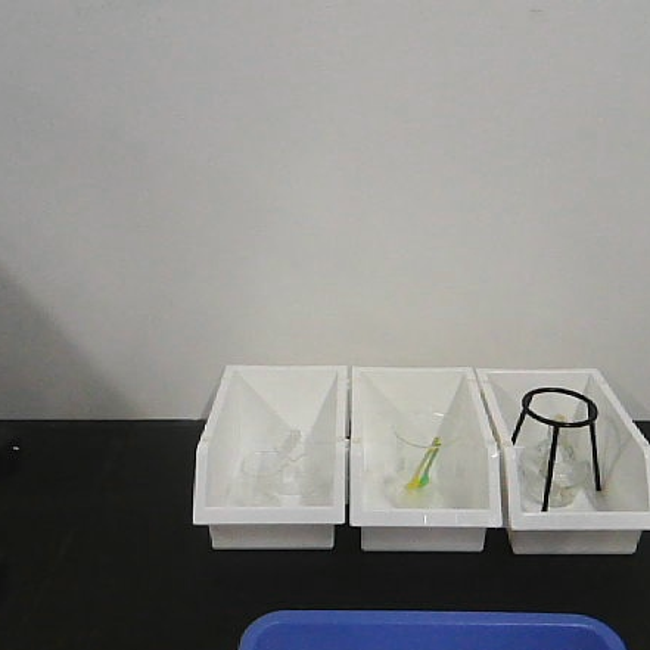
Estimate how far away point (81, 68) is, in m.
0.833
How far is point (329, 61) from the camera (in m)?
0.825
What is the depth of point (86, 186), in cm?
89.3
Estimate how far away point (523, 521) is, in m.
0.731
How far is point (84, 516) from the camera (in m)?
0.837
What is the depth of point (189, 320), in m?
0.951
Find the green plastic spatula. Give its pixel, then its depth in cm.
(423, 476), 83.7 cm
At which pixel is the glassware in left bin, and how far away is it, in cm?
(270, 476), 86.3 cm
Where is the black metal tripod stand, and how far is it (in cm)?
(526, 401), 90.6 cm
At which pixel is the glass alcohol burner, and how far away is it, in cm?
(568, 485), 85.7 cm
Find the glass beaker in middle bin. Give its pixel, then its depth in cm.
(420, 441), 92.7 cm
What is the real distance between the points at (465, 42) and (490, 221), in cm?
21.0
